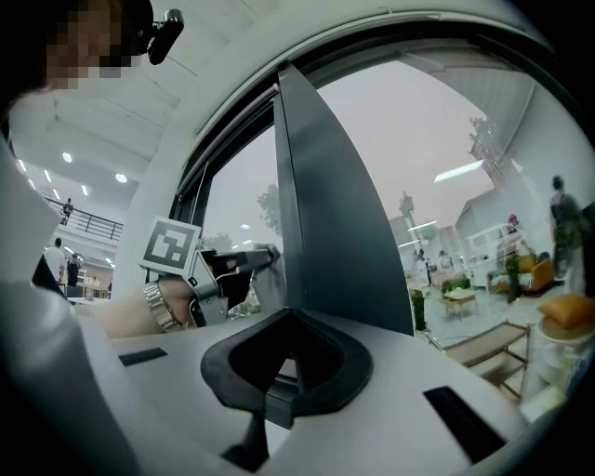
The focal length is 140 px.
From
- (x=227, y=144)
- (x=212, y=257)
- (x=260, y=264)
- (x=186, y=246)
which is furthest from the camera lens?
(x=227, y=144)

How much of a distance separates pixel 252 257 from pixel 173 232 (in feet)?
0.387

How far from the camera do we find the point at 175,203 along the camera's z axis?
727 millimetres

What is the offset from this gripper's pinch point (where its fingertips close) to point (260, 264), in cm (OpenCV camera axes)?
(-5.1, -1.0, 12.5)

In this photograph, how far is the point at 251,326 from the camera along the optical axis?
0.239 feet

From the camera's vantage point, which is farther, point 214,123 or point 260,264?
point 214,123

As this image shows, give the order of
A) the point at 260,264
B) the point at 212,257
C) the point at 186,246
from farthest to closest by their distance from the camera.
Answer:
the point at 260,264 → the point at 212,257 → the point at 186,246

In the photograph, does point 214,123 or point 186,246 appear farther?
point 214,123

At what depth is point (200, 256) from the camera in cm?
15.0

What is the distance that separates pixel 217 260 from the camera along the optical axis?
179mm

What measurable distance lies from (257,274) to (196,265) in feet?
0.384

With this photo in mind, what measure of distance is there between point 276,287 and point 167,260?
17.5 centimetres

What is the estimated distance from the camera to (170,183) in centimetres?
73.2

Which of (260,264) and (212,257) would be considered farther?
(260,264)

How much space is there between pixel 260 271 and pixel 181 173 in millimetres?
1090

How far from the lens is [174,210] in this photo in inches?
27.90

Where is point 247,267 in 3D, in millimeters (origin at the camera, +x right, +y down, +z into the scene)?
(-73, 44, 211)

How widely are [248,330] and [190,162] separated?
120.8 centimetres

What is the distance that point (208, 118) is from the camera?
84.5 cm

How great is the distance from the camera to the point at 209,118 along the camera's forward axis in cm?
84.6

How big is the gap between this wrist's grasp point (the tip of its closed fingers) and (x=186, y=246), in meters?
0.134

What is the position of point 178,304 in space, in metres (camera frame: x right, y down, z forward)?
(-0.146, 0.082, 0.137)

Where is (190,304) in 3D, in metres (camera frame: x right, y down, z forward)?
(-0.133, 0.083, 0.145)

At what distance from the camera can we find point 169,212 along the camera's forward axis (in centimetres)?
70.5

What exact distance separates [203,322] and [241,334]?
0.450ft
